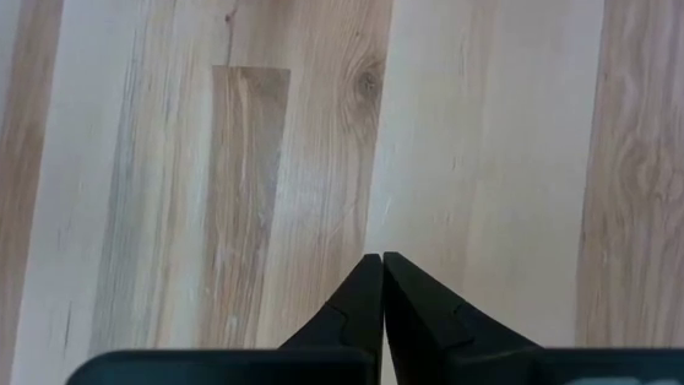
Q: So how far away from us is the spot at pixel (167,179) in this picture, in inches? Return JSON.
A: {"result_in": 7.6}
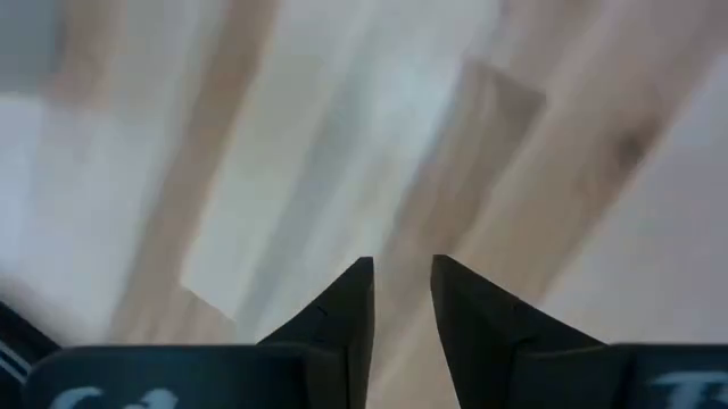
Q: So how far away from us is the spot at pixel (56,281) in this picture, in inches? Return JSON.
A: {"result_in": 10.0}
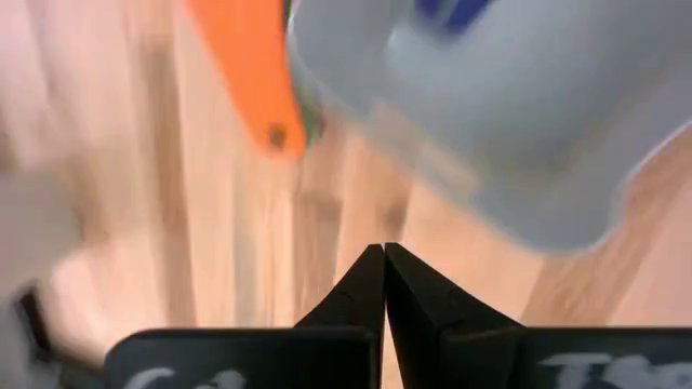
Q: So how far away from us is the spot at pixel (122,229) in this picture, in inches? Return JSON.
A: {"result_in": 12.5}
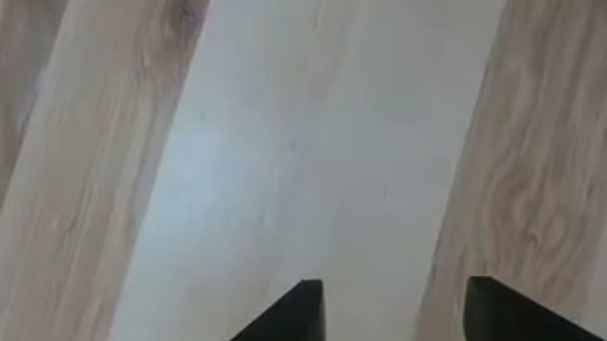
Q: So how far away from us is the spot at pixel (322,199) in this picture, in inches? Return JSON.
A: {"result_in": 7.1}
